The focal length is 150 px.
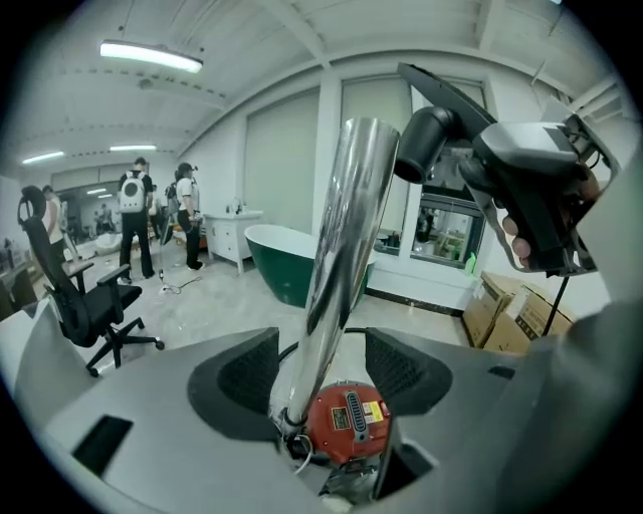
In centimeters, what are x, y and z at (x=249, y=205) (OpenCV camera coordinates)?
(-121.8, -80.5, 228.0)

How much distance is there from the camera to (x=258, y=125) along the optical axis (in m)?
1.883

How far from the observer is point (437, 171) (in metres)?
1.210

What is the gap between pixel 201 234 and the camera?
88.83 inches

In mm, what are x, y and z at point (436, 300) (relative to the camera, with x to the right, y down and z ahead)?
(1137, 471, 1300)

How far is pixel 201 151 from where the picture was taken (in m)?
2.456

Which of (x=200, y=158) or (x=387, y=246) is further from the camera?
(x=200, y=158)

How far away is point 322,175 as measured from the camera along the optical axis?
1.531 metres

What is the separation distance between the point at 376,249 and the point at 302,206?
105.2 centimetres

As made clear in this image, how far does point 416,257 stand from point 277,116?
8.631 ft

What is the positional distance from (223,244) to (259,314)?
1.276 meters

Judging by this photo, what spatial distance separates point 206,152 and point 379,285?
404.0 cm

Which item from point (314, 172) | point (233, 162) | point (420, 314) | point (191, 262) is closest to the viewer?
point (420, 314)

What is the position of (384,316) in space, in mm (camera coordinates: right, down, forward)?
(547, 570, 1274)

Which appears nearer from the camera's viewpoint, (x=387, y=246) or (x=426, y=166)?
(x=426, y=166)

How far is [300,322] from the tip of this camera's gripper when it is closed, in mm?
1170

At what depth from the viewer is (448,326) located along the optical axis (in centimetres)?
109.9

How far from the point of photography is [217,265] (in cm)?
201.9

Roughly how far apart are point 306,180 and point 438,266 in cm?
176.8

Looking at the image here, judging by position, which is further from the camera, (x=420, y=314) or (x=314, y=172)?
(x=314, y=172)

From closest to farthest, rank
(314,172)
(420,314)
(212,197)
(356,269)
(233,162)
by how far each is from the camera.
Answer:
(356,269) < (420,314) < (314,172) < (233,162) < (212,197)

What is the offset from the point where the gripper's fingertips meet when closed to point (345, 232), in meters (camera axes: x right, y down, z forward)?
(0.003, -0.065, -0.033)

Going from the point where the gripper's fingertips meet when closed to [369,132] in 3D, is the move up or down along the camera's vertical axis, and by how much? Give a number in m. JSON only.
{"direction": "up", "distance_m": 0.110}

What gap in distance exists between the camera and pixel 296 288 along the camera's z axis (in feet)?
4.032

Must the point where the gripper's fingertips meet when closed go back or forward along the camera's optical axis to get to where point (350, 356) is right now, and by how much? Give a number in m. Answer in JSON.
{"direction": "forward", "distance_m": 0.760}

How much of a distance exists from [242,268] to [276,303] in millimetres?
865

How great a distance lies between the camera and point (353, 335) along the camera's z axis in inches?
41.24
